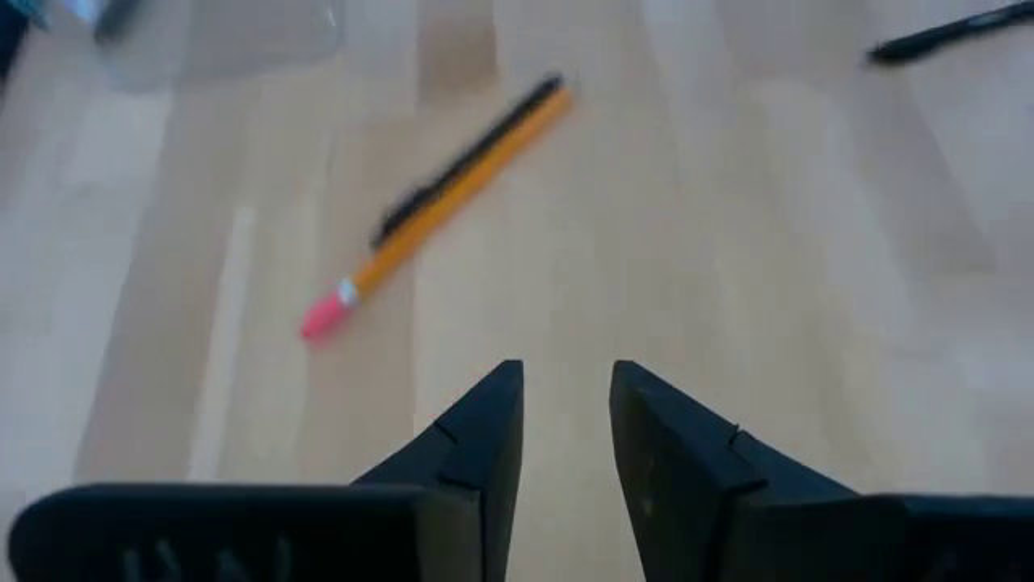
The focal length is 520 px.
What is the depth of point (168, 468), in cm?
21.4
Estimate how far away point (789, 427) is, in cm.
21.6
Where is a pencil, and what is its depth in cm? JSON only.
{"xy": [357, 288], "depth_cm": 24.4}
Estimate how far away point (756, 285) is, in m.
0.243
